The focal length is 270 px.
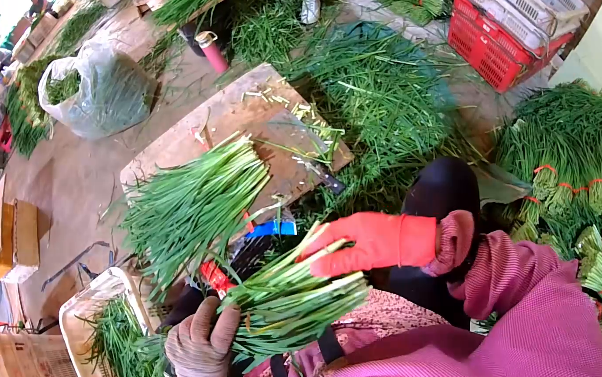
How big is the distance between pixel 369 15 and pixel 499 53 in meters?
0.725

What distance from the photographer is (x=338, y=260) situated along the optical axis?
289mm

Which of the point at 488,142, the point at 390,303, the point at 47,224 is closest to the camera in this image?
the point at 390,303

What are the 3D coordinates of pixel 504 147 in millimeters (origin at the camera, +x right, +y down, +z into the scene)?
(793, -174, 825)

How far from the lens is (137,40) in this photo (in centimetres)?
163.2

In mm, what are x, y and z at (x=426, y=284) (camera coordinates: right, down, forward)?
(211, 156, 395)

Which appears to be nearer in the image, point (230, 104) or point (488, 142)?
point (230, 104)

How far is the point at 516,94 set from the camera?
947 millimetres

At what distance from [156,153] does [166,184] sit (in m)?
0.165

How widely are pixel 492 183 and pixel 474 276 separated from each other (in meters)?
0.736

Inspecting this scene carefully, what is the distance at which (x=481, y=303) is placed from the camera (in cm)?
24.1

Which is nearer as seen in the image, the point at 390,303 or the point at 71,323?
the point at 390,303

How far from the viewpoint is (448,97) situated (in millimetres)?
994

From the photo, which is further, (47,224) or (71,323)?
(47,224)

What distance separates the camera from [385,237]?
278 millimetres

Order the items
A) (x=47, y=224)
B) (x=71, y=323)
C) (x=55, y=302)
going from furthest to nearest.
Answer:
(x=47, y=224), (x=55, y=302), (x=71, y=323)

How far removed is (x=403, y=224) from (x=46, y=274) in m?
1.994

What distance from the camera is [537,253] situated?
0.712ft

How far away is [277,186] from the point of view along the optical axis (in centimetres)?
64.8

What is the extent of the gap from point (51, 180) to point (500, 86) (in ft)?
9.175

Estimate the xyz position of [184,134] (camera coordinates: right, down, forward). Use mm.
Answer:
(-350, -167, 750)

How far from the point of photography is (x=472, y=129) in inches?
37.20

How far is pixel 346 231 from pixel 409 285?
8.60 inches
